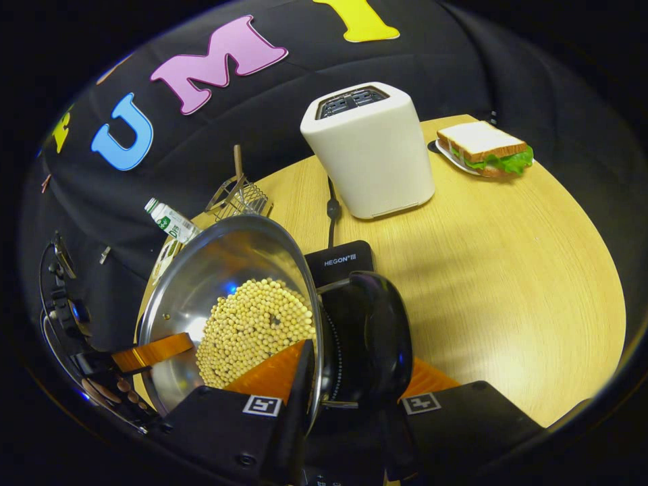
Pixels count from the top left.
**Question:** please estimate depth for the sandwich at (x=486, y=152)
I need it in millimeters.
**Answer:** 195 mm

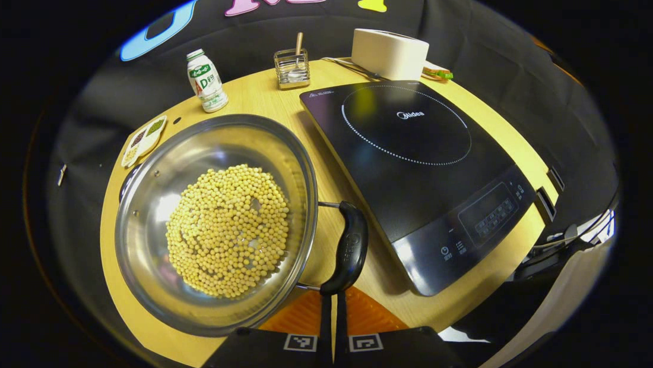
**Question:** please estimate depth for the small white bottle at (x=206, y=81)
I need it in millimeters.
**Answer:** 295 mm

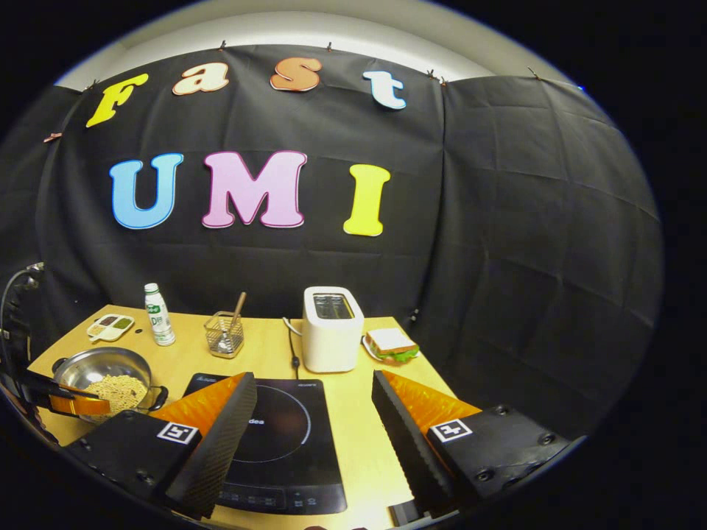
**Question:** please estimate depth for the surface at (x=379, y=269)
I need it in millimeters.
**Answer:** 1000 mm

